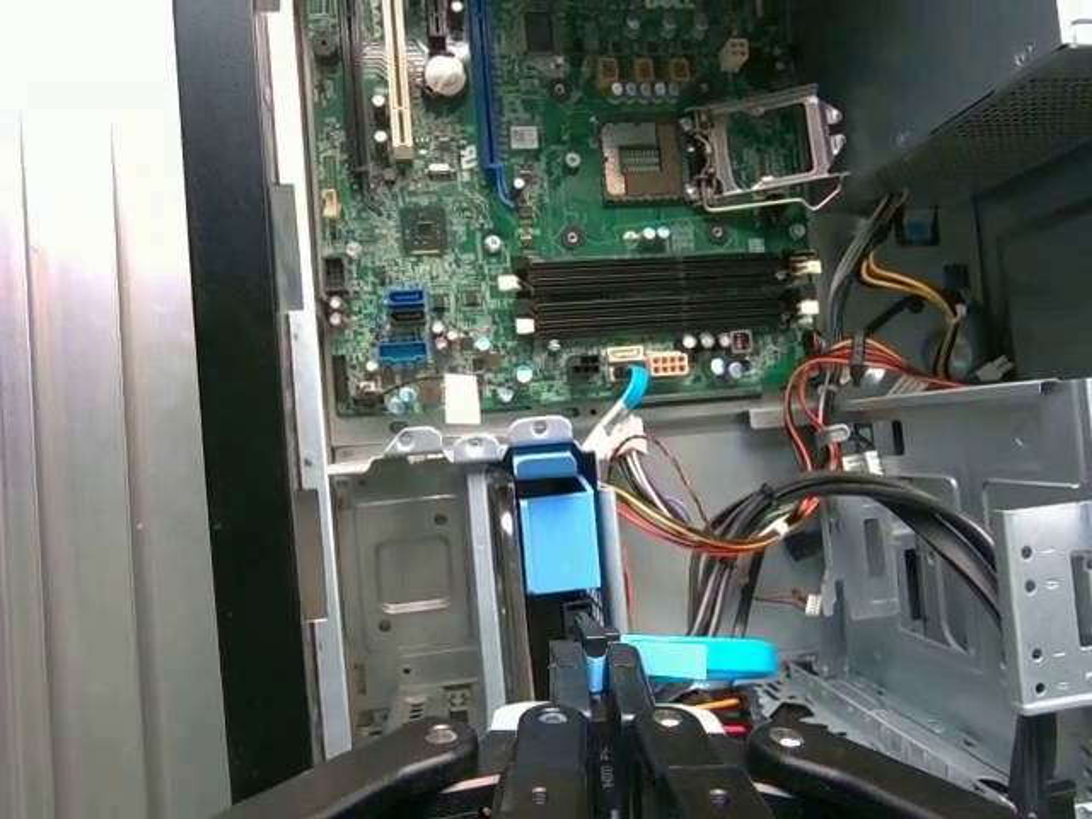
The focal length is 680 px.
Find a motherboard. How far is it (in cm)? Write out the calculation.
Position in the image: (524, 239)
Opposite edges: (320, 213), (801, 203)
Apparent span = √((801 - 320)² + (213 - 203)²) = 481 px
Actual span ≈ 24.1 cm
Depth = focal length × actual span / apparent span = 680 × 24.1 / 481 = 34.1 cm
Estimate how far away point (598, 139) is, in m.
0.34
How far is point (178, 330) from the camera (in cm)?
32.4
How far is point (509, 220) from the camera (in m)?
0.33
